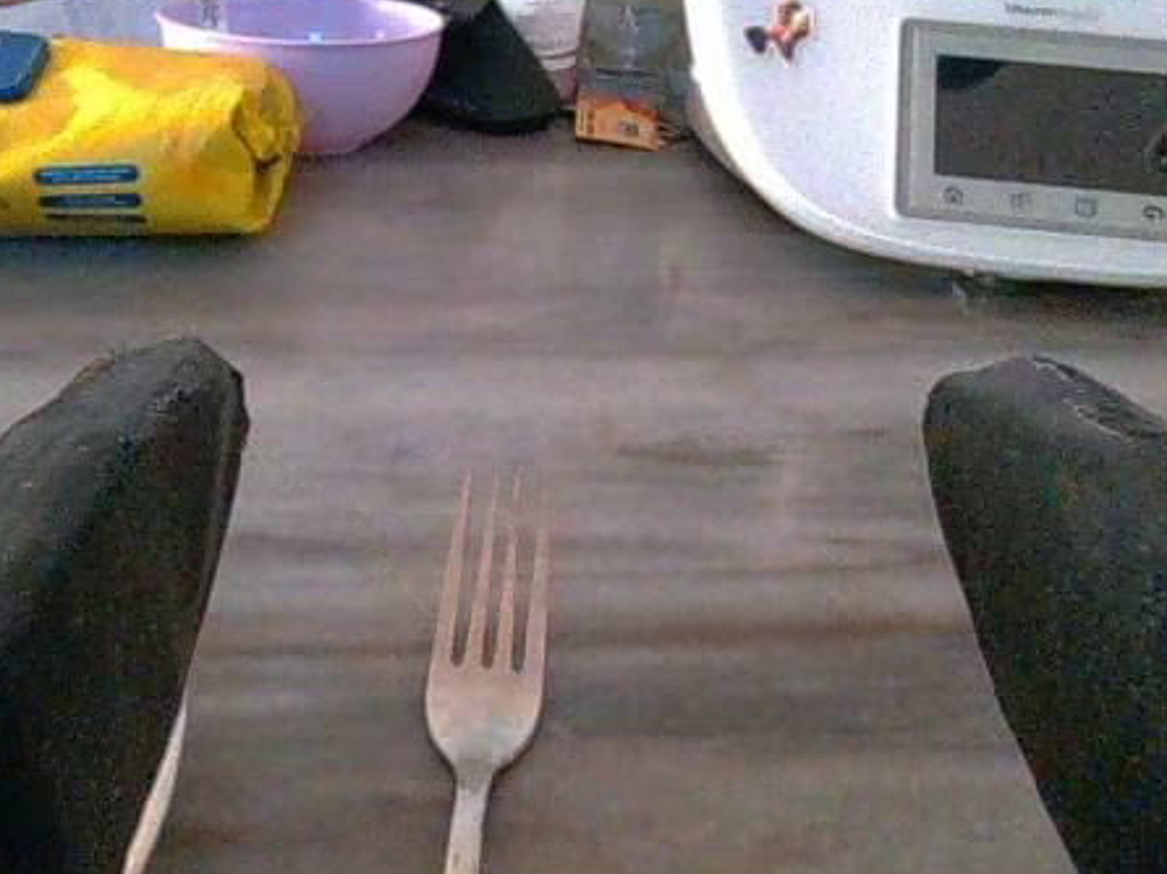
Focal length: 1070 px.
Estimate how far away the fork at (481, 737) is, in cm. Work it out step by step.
Actual size: about 1.9 cm
Edges: (427, 734), (531, 741)
Size in pixels = sqrt((531 - 427)^2 + (741 - 734)^2) = 104 px
Depth = focal length * actual size / size in pixels = 1070 * 1.9 / 104 = 19.5 cm
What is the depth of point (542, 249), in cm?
42.0
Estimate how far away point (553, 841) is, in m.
0.18
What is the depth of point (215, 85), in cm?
37.0
